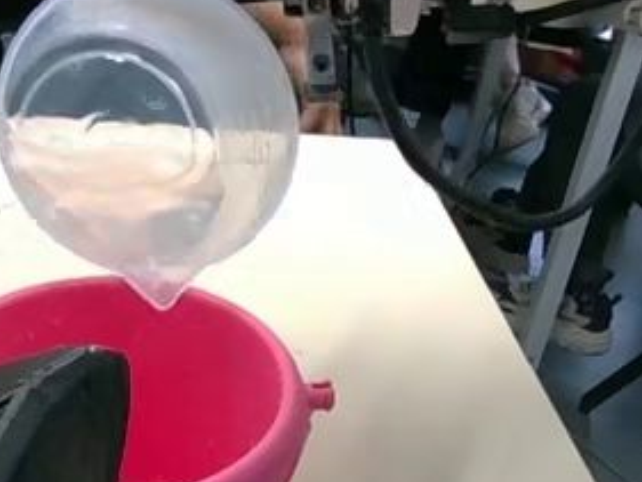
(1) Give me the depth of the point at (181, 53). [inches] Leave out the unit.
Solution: 10.7
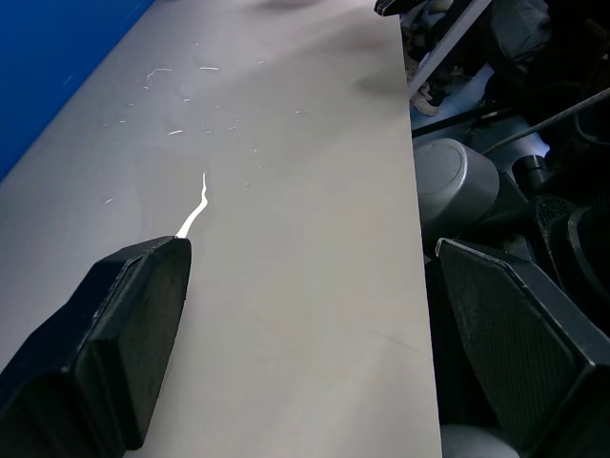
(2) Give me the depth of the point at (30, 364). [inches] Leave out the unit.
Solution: 2.1
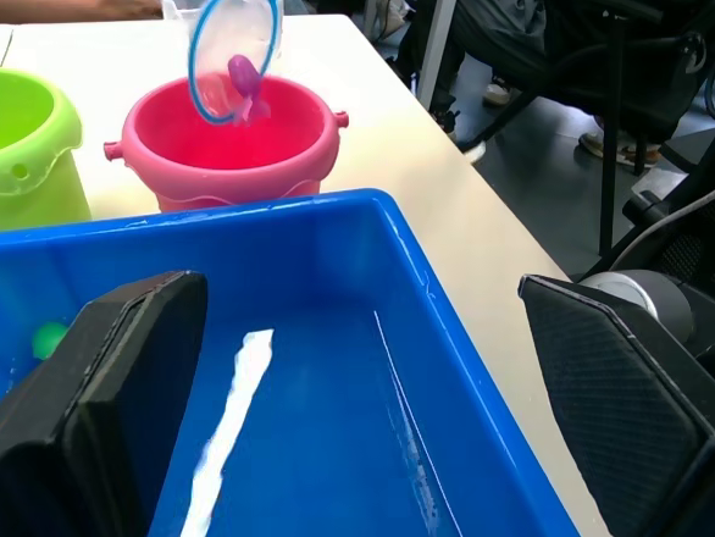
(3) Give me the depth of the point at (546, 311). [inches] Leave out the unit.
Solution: 3.7
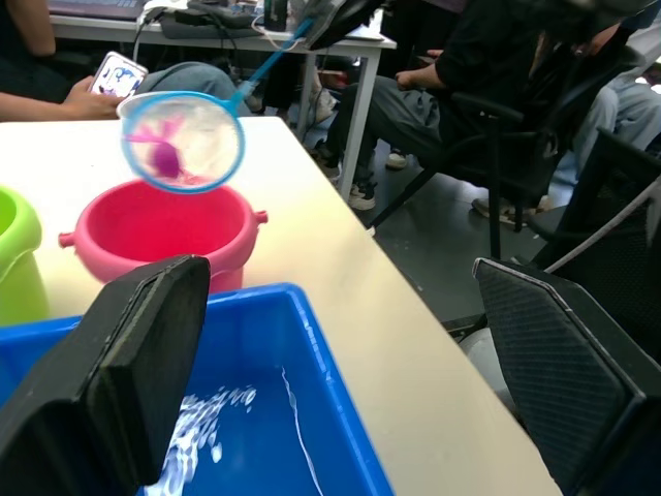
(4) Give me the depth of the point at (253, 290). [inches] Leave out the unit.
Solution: 9.2
